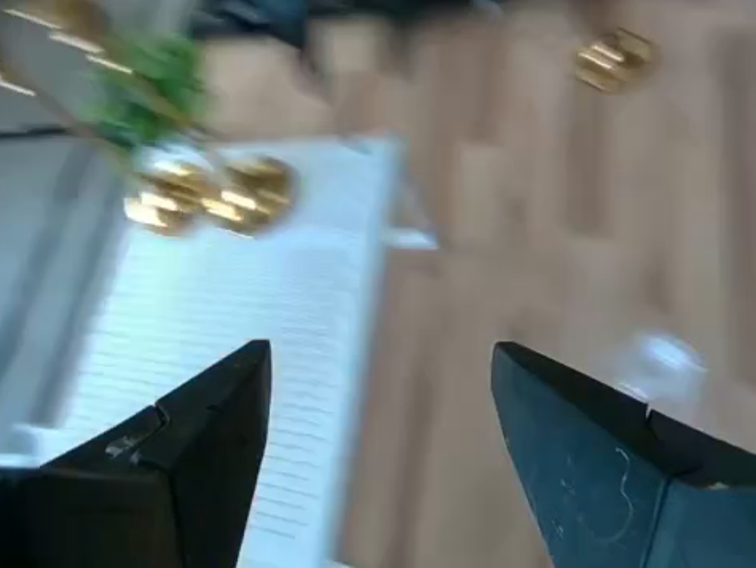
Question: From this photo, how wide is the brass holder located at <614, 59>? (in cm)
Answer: 7.2cm

